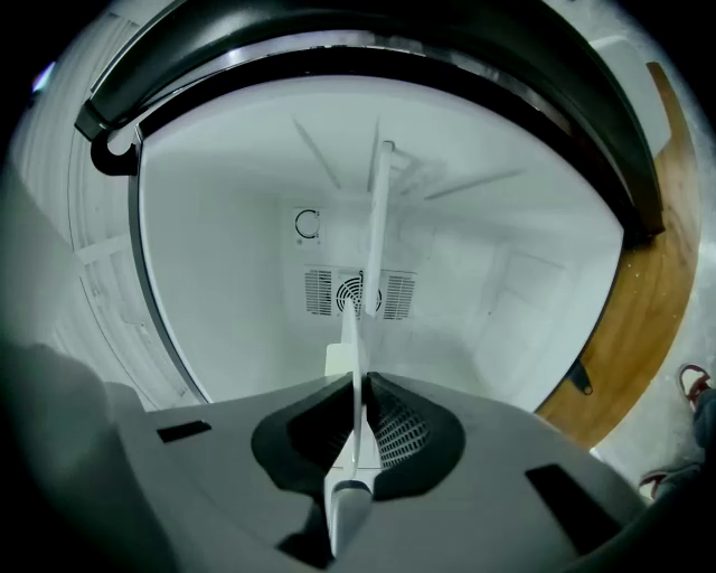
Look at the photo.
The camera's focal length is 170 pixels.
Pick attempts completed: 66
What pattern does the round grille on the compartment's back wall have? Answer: Concentric rings of slots
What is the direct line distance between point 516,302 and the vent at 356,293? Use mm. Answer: Close to 293 millimeters.
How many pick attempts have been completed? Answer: 66 pick attempts have been completed.
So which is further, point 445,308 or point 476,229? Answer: Point 445,308, I'd say.
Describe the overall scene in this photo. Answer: A fisheye view looks into an empty, white, box-like compartment with a dark frame along its top edge. The pale gripper holding the camera fills the bottom of the view. A wooden surface and part of a person's shoes and legs show at the right.
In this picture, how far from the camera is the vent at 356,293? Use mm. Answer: Around 320 millimeters.
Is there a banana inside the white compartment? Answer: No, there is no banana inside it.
